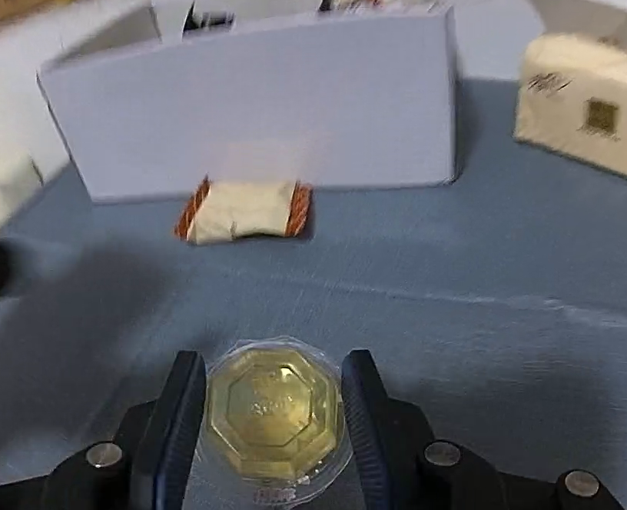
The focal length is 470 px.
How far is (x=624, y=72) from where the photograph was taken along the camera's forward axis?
0.244 metres

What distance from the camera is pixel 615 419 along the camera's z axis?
0.559 feet

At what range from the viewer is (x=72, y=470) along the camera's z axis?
0.217 feet

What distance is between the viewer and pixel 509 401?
189mm

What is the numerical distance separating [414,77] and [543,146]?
13.2 centimetres

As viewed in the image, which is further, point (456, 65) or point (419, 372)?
point (456, 65)

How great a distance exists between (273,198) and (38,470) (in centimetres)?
21.1

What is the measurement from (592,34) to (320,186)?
0.230m

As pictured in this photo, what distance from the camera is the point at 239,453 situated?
107 millimetres

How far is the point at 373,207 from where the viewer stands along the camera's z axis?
300 mm

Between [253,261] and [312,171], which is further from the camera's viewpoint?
[312,171]

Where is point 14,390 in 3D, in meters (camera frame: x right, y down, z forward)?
(-0.170, 0.080, 0.225)

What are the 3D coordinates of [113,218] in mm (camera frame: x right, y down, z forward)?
(-151, -27, 336)

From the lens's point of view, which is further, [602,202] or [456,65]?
[456,65]

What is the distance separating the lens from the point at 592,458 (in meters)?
0.161

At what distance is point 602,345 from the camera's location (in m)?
0.199

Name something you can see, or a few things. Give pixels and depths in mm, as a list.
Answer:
- blue-grey worktop (548, 325): 215 mm
- tissue pack (604, 114): 267 mm
- jelly cup (277, 413): 108 mm
- snack packet (245, 210): 294 mm
- white box (269, 105): 284 mm

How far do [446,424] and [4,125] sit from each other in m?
0.907
